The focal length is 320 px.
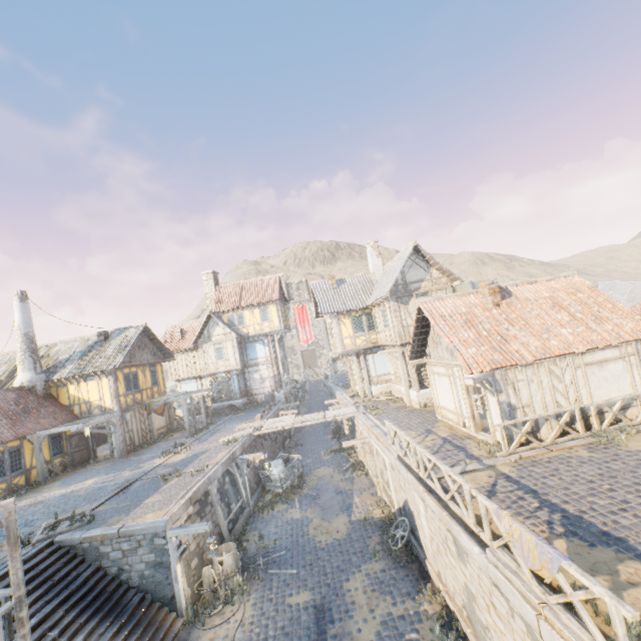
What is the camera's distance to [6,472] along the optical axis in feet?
55.7

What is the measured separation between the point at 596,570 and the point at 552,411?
244 inches

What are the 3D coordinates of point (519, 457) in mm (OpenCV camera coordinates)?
(6518, 4482, 10508)

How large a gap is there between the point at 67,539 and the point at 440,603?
1245 centimetres

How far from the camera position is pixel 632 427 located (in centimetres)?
1125

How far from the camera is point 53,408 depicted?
2086 centimetres

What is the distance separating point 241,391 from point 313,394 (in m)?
11.8

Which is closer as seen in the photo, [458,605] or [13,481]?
[458,605]

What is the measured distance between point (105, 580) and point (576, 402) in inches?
684

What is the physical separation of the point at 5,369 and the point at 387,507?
2810 centimetres

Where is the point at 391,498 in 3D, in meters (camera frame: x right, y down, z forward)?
(3.29, 8.29, 14.95)

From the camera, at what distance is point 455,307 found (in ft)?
45.5

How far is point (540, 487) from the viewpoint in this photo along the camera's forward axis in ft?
28.8

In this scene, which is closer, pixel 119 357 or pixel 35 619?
pixel 35 619

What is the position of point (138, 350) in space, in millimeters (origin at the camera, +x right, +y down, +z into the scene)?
(-13763, 2237, 24266)

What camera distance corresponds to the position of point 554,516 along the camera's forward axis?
7.50 meters

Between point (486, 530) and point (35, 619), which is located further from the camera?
point (35, 619)

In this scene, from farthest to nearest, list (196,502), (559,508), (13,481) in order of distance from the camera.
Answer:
1. (13,481)
2. (196,502)
3. (559,508)

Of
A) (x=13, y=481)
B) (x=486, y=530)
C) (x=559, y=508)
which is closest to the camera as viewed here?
(x=486, y=530)

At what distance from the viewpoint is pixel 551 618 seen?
16.4 feet

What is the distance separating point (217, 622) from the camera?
34.1 ft

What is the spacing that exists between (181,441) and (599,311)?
2476 centimetres

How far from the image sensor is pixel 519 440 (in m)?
10.9
